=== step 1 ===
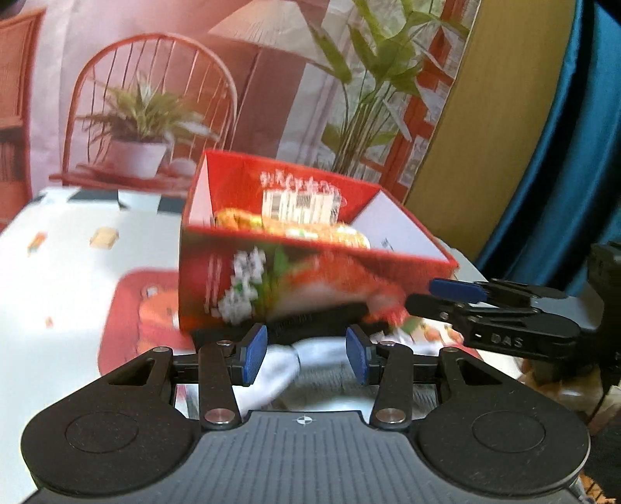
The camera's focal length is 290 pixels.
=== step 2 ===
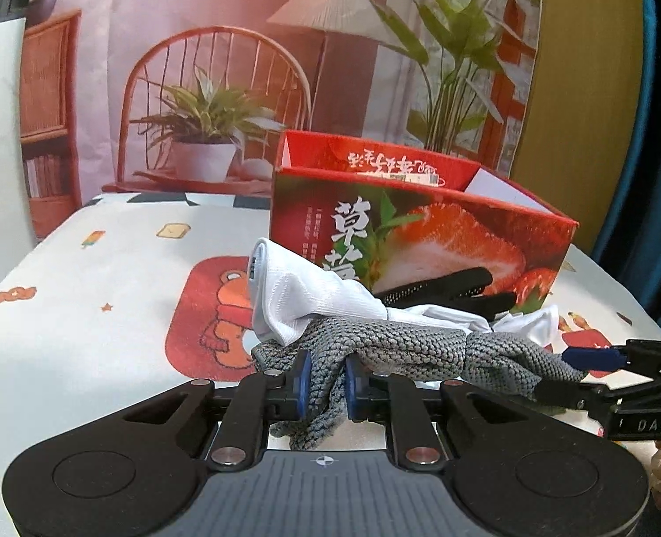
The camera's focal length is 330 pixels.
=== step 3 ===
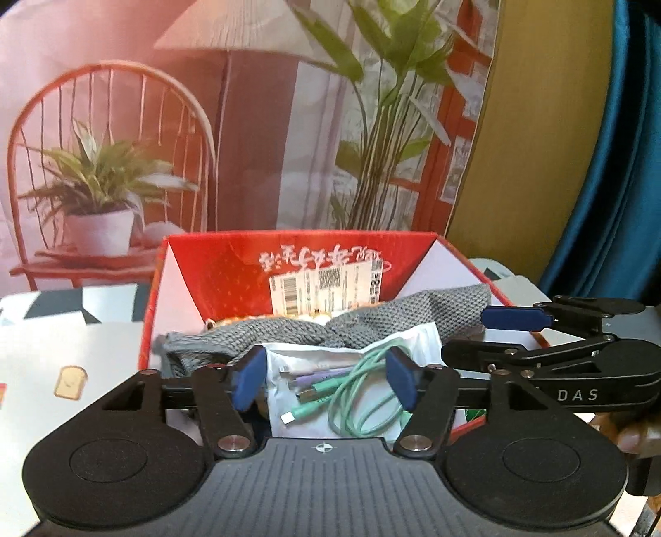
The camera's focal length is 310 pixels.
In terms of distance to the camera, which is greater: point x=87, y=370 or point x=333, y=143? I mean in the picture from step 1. point x=333, y=143
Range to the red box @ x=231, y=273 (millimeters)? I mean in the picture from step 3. 299
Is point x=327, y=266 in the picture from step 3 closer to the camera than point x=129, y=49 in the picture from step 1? yep
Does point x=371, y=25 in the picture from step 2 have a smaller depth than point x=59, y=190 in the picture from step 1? nope
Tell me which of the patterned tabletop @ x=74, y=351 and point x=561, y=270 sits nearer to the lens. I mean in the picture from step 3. patterned tabletop @ x=74, y=351
